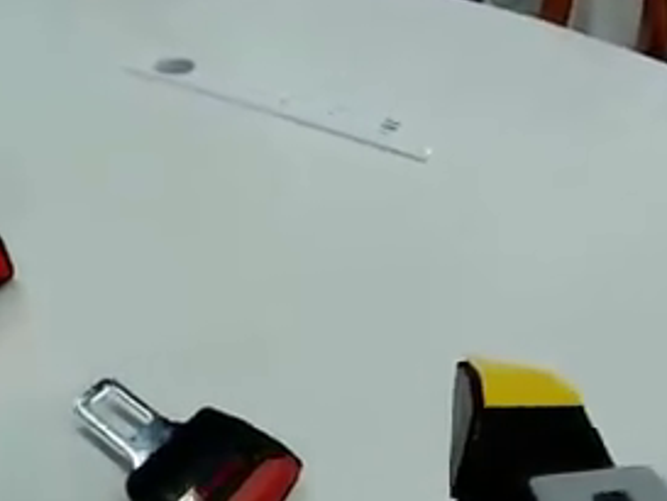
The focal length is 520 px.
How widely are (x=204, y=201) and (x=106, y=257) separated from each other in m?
0.08

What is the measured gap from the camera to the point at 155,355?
231mm

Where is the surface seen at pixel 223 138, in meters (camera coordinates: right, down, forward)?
(-0.085, -0.088, 0.388)

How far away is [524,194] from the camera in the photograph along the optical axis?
395 millimetres

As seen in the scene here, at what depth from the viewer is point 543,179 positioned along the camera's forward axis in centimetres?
41.9

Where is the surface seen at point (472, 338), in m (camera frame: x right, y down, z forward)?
(0.079, 0.050, 0.277)

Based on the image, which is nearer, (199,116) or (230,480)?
(230,480)

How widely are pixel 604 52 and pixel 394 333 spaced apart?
79.5 centimetres

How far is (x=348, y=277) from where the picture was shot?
0.30 m

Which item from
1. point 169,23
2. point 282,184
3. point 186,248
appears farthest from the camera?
point 169,23

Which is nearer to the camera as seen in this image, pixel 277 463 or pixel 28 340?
pixel 277 463

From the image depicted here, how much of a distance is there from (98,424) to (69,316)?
6.7 centimetres

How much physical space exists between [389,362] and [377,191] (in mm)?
145

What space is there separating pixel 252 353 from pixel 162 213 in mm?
118

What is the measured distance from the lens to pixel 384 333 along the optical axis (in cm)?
27.0

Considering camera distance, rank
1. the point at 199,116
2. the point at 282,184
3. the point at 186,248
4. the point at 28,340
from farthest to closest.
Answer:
the point at 199,116 > the point at 282,184 > the point at 186,248 > the point at 28,340

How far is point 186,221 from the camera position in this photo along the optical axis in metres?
0.31

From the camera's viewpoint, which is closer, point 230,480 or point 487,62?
point 230,480

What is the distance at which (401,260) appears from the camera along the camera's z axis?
315 millimetres

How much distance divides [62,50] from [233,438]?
491 mm

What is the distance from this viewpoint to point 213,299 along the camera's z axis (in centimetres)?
26.5

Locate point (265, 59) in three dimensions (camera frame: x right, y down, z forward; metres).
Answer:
(-0.069, -0.203, 0.522)

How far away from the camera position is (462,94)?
528mm
